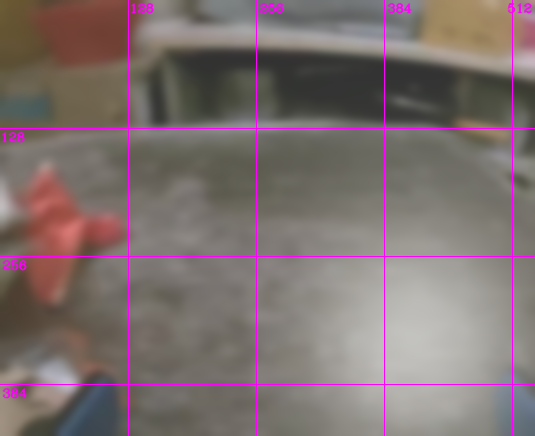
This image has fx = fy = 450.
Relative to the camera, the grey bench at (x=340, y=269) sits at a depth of 274 mm.
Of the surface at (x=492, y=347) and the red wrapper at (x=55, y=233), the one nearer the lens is the surface at (x=492, y=347).
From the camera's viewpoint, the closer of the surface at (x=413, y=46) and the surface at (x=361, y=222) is the surface at (x=361, y=222).
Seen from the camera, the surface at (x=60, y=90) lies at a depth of 743 mm.
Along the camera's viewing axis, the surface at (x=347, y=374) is 204 mm out.
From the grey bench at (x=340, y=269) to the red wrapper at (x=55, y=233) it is 184 mm.
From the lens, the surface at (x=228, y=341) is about 226 mm away.
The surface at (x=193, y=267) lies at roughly 282 mm from the camera.
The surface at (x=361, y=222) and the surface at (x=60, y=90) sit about 658 mm from each other.
